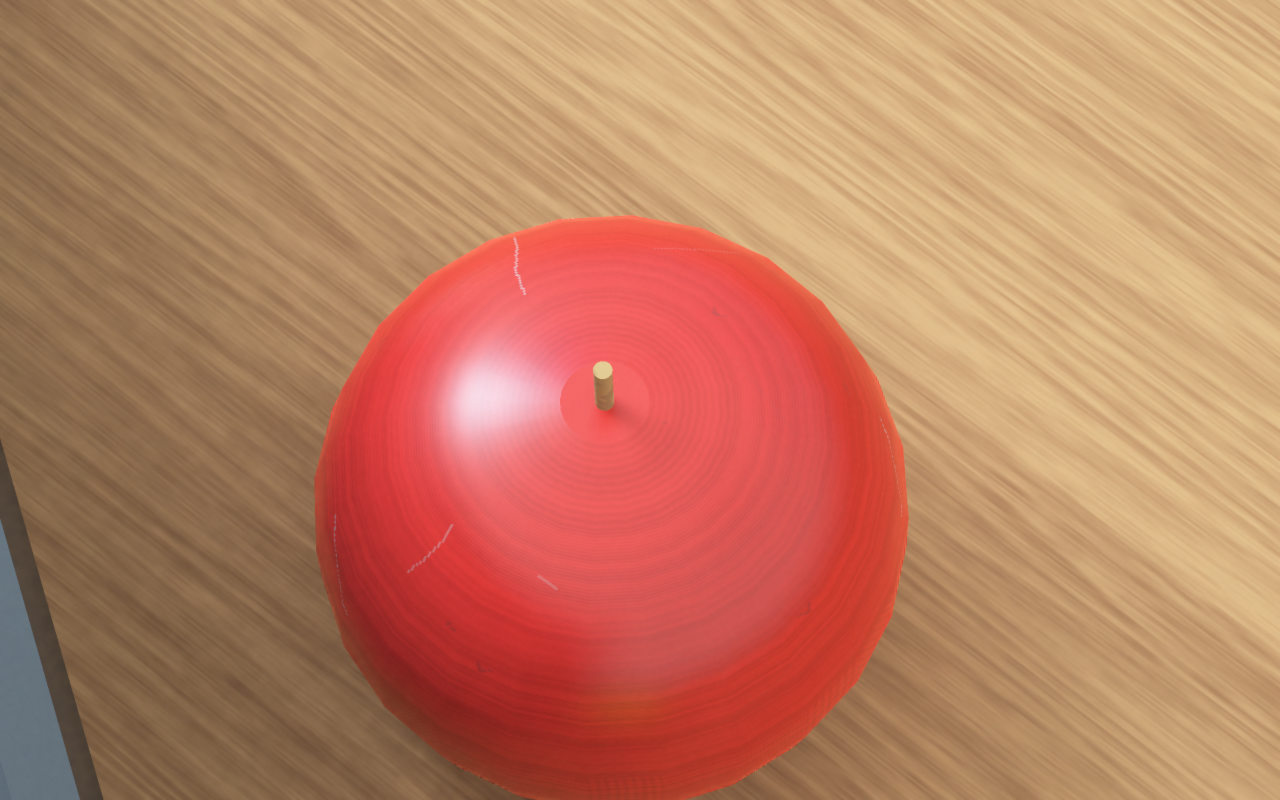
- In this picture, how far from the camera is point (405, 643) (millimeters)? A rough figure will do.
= 658
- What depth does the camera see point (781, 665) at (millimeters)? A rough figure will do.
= 656
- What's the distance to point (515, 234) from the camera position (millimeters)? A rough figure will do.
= 680
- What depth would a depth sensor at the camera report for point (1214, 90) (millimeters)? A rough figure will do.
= 750
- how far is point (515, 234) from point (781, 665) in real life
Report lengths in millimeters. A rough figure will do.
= 72
